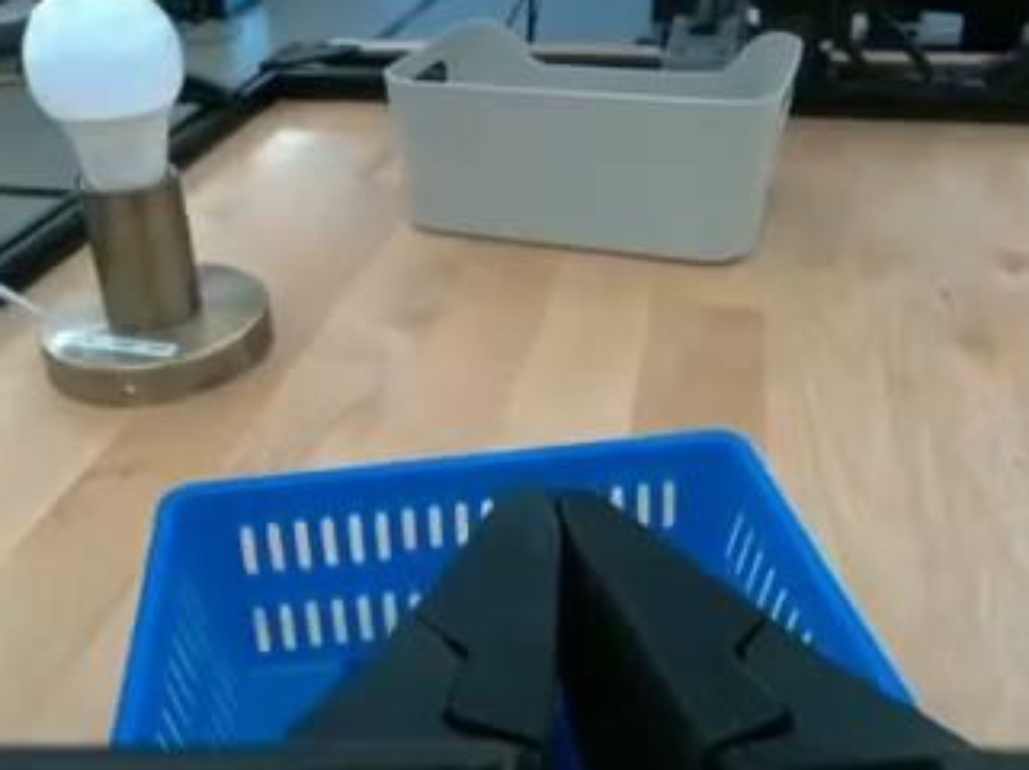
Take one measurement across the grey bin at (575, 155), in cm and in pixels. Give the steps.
Physical span ≈ 18.1 cm
Edges: (400, 136), (775, 148)
Apparent span = √((775 − 400)² + (148 − 136)²) = 375 px
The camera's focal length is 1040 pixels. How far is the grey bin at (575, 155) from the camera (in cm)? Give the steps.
Depth = focal length × physical span / apparent span = 1040 × 18.1 / 375 = 50.2 cm
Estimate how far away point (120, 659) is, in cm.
29.7
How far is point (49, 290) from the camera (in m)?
0.51
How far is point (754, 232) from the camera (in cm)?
50.0
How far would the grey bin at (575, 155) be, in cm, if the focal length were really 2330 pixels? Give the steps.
Depth = focal length × physical span / apparent span = 2330 × 18.1 / 375 = 112.5 cm
